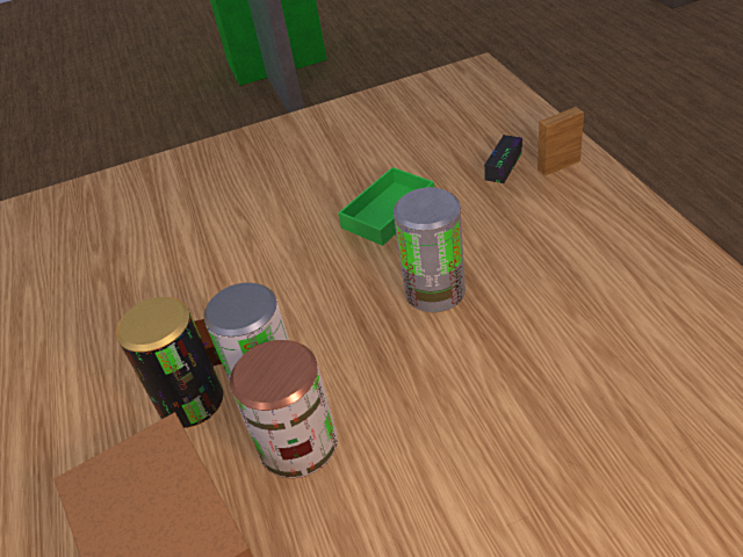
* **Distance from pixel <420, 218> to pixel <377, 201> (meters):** 0.233
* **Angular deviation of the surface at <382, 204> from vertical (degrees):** 90
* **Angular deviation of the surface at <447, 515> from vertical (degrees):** 90
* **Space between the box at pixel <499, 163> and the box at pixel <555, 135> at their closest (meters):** 0.031
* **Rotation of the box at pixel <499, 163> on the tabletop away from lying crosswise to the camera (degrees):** 63
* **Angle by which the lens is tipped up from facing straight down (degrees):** 47
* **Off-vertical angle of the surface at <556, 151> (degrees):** 0
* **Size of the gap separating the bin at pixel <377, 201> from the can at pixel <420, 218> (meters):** 0.071
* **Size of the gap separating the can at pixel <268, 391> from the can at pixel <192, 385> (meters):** 0.058
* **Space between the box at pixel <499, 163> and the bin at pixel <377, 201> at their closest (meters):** 0.069
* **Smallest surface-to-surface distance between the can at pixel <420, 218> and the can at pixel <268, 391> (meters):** 0.159
